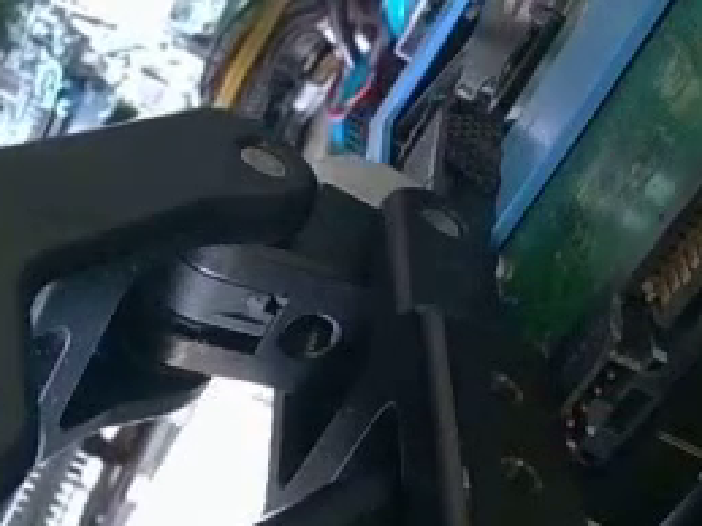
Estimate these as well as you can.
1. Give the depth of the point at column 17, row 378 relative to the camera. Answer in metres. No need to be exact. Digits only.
0.07
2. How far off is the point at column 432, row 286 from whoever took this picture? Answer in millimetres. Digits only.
101
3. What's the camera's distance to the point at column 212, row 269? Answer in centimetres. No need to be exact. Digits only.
10
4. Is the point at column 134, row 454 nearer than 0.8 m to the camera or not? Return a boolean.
True
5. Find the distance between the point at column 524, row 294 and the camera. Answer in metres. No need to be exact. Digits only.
0.12
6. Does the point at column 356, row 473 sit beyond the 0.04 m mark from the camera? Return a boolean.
True
